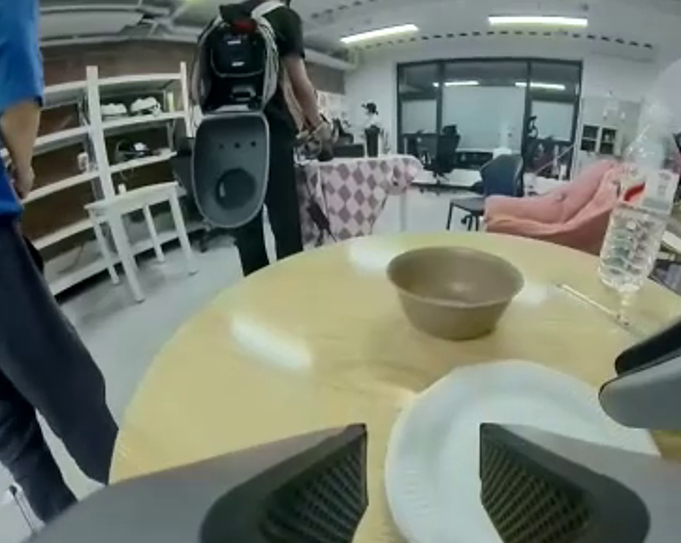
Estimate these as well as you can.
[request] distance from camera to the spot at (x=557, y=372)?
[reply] 15.2 centimetres or so.
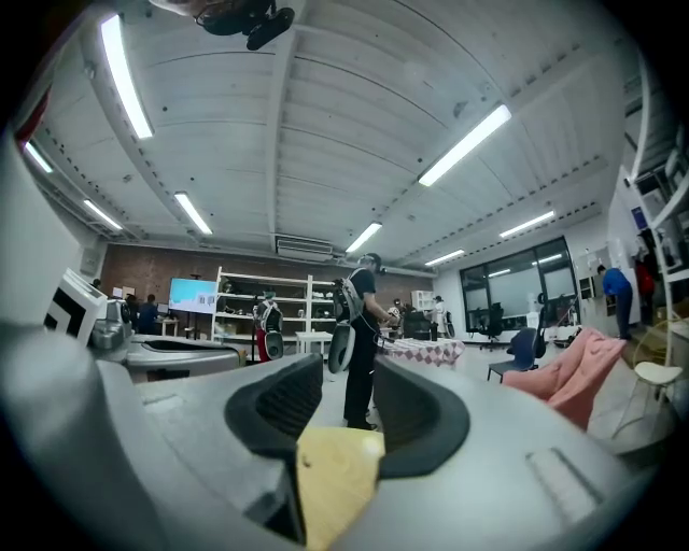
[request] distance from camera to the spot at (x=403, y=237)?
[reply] 362.7 centimetres or so.
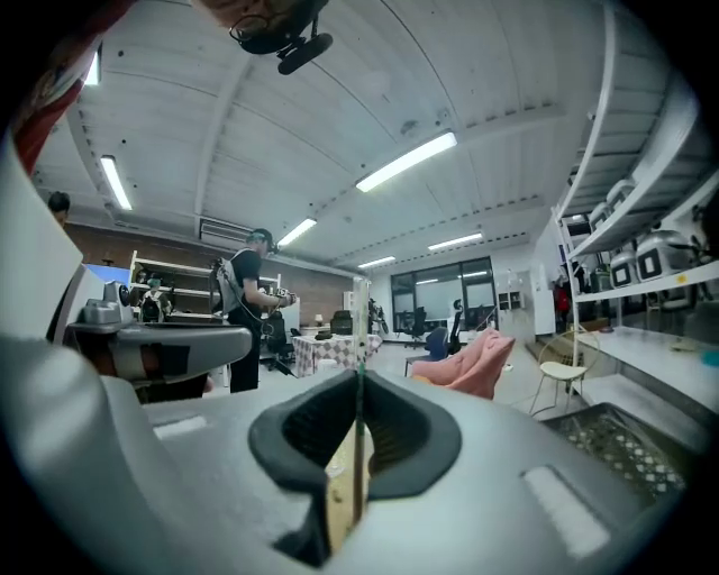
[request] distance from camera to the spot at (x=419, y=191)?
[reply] 234.8 centimetres or so.
